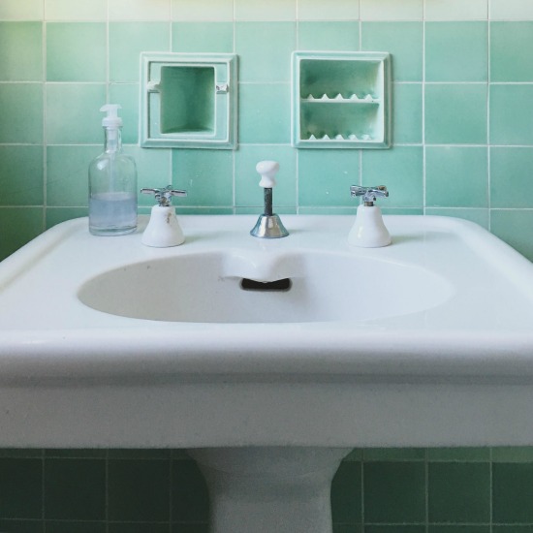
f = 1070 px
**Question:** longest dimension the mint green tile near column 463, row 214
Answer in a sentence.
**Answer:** Physically, the mint green tile near column 463, row 214 is about 10 cm in length.

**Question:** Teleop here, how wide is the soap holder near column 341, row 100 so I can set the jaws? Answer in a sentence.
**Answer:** The breadth of the soap holder near column 341, row 100 is about 16 cm.

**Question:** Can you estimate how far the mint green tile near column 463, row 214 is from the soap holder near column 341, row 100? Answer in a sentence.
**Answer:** The segment joining the soap holder near column 341, row 100 and the mint green tile near column 463, row 214 has a length of 27 cm.

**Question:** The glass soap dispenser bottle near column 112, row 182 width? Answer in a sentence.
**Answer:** To grasp the glass soap dispenser bottle near column 112, row 182, the gripper must open about 7 cm.

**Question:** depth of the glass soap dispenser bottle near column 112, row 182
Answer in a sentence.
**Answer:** The glass soap dispenser bottle near column 112, row 182 sits 162 cm from the camera.

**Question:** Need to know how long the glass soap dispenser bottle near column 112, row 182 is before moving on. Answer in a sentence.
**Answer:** The overall length of the glass soap dispenser bottle near column 112, row 182 works out to 20 cm.

